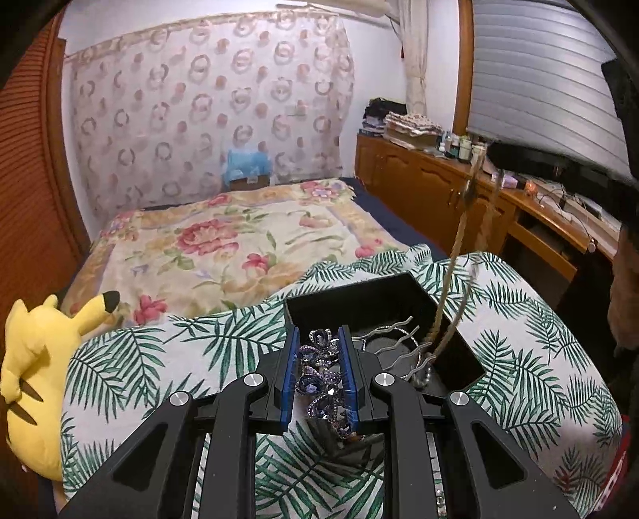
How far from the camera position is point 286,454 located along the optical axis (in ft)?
0.491

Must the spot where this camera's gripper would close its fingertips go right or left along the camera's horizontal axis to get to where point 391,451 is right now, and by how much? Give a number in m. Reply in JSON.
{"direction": "right", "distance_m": 0.019}

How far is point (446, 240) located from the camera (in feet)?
4.527

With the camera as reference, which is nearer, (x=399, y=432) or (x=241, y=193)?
(x=399, y=432)

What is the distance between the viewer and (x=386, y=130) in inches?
63.33

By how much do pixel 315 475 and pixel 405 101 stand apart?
7.735ft

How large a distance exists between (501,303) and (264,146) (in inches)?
75.11

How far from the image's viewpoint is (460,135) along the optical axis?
1420mm

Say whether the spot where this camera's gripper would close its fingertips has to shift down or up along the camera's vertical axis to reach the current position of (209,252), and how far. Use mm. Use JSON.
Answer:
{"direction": "up", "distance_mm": 104}

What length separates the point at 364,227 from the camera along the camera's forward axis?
3.306 ft

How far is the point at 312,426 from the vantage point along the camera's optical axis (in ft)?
0.555

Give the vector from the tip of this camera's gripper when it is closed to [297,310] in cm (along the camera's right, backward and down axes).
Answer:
(-1.8, -7.7, -0.2)

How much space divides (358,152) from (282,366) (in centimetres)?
226.3

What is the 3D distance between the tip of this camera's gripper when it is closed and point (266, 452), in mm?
114

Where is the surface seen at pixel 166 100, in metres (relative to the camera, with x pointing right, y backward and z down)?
(-1.091, -1.175, -1.227)

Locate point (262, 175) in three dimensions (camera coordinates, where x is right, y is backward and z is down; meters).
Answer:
(-0.434, -1.730, -0.734)

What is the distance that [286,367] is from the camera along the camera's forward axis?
8.7 cm

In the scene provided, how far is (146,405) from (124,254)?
88.9cm

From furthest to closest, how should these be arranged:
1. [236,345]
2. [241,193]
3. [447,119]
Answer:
1. [447,119]
2. [241,193]
3. [236,345]

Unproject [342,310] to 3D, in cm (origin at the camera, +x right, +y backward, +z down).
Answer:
(2.1, -22.4, 3.6)

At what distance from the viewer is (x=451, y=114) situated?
54.95 inches

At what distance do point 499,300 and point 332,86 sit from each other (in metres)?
2.006

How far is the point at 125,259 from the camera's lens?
2.426 feet

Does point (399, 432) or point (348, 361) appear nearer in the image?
point (399, 432)

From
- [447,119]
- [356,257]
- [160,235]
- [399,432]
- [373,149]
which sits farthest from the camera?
[373,149]

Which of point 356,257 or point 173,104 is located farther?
point 173,104

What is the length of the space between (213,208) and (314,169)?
112.9cm
